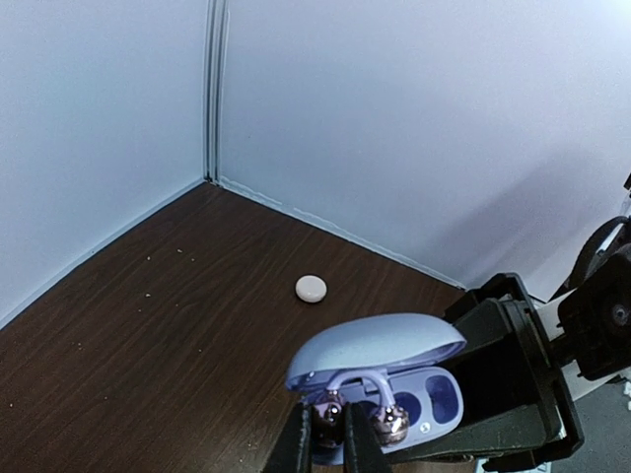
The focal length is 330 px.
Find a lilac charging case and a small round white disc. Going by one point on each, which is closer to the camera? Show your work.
Lilac charging case: pixel (401, 345), depth ≈ 9.7 cm
Small round white disc: pixel (310, 286), depth ≈ 52.7 cm
Depths: 9.7 < 52.7
Closer: lilac charging case
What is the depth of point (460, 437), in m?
0.106
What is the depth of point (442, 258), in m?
0.666
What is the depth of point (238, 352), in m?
0.432
